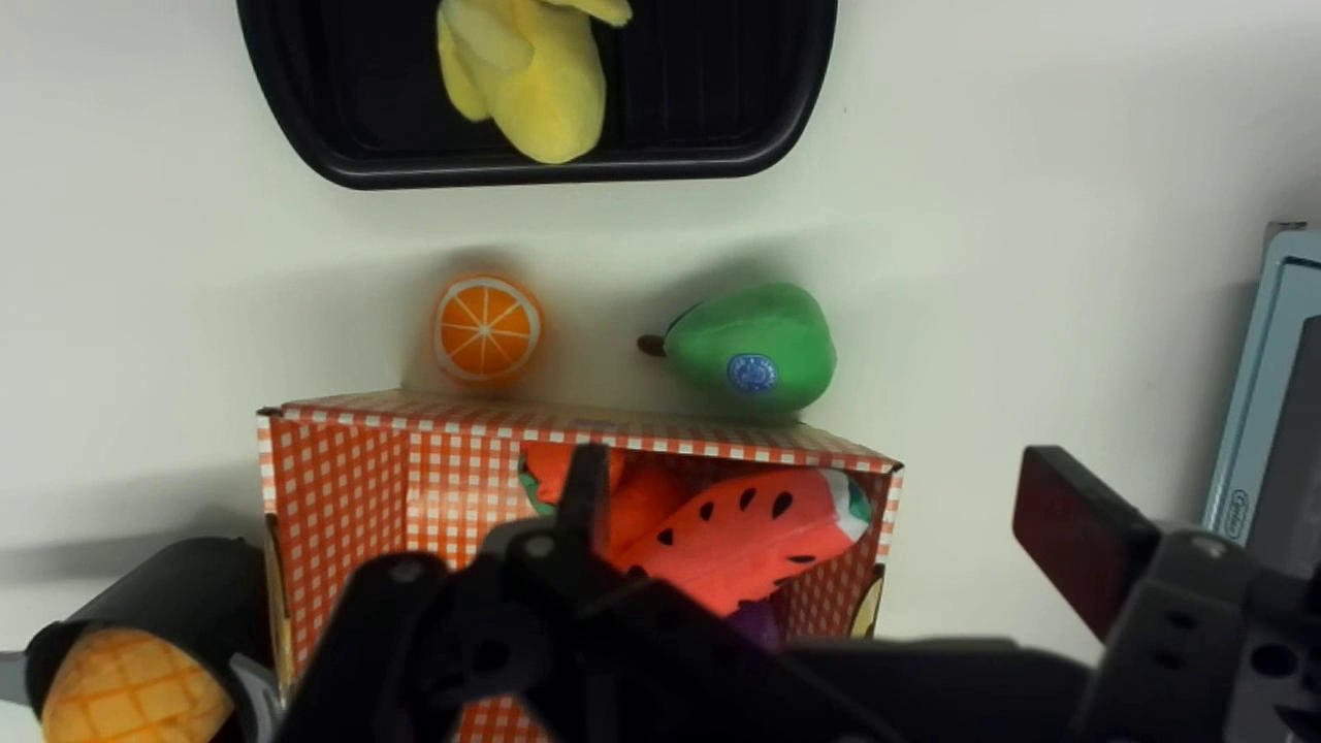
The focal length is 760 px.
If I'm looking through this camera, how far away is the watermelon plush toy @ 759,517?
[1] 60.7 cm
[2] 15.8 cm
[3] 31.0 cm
[3] 31.0 cm
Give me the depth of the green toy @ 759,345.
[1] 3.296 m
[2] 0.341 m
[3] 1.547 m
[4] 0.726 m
[2] 0.341 m
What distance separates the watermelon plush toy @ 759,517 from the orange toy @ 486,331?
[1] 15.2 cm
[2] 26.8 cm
[1] 15.2 cm
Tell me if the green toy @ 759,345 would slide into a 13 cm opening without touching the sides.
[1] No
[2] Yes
[2] Yes
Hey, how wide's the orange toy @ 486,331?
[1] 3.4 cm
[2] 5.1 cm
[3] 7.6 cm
[2] 5.1 cm
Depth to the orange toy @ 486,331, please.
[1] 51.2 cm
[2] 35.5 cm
[2] 35.5 cm
